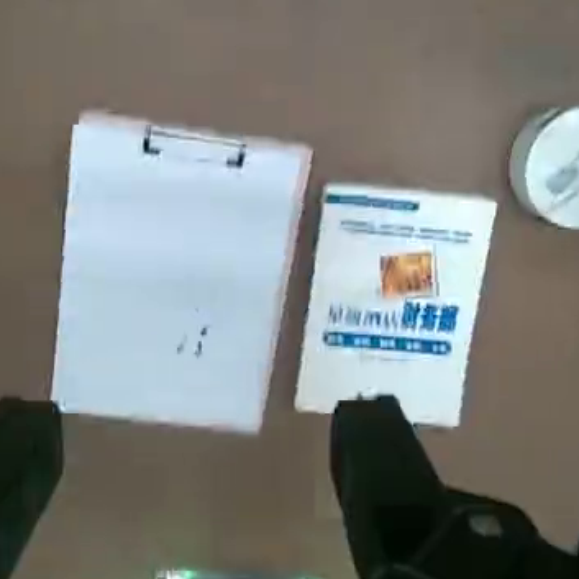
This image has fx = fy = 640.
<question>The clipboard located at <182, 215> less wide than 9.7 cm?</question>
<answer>No.</answer>
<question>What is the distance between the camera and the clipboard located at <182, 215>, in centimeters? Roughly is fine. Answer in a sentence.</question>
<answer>Seen from the camera, the clipboard located at <182, 215> lies at a depth of 61 cm.</answer>
